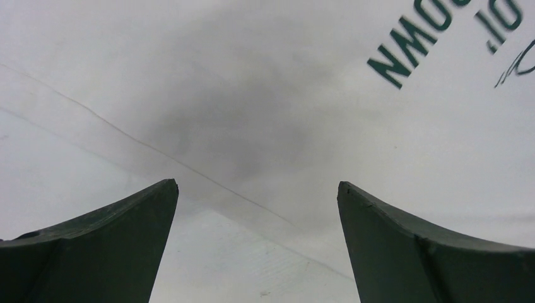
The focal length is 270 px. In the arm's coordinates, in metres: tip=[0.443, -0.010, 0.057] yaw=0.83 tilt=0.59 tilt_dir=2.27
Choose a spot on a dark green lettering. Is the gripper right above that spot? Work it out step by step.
Dark green lettering: at (416, 48)
Going straight down, the gripper lands at: (253, 162)
Offset right in the picture ≈ 0.104 m
Offset up in the picture ≈ 0.075 m
Picture right, in the arm's axes = (cos(yaw), sin(yaw)) = (cos(0.83), sin(0.83)) = (0.675, 0.738)
Picture up, in the arm's axes = (-sin(yaw), cos(yaw)) = (-0.738, 0.675)
Move = offset right × picture right + offset up × picture up = 0.104 × (0.675, 0.738) + 0.075 × (-0.738, 0.675) = (0.015, 0.127) m
Goal = tip + move = (0.443, -0.010) + (0.015, 0.127) = (0.458, 0.117) m
Distance to move = √(0.015² + 0.127²) = 0.128 m
Lined up (within 0.02 m)? 0.128 ≥ 0.02, so no
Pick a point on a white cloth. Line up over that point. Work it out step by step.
White cloth: at (252, 95)
Going straight down, the gripper lands at: (253, 162)
Offset right in the picture ≈ 0.000 m
Offset up in the picture ≈ 0.046 m
Picture right, in the arm's axes = (cos(yaw), sin(yaw)) = (cos(0.83), sin(0.83)) = (0.675, 0.738)
Picture up, in the arm's axes = (-sin(yaw), cos(yaw)) = (-0.738, 0.675)
Move = offset right × picture right + offset up × picture up = 0.000 × (0.675, 0.738) + 0.046 × (-0.738, 0.675) = (-0.034, 0.031) m
Goal = tip + move = (0.443, -0.010) + (-0.034, 0.031) = (0.409, 0.021) m
Distance to move = √((-0.034)² + 0.031²) = 0.046 m
Lined up before the move (within 0.02 m)? 0.046 ≥ 0.02, so no
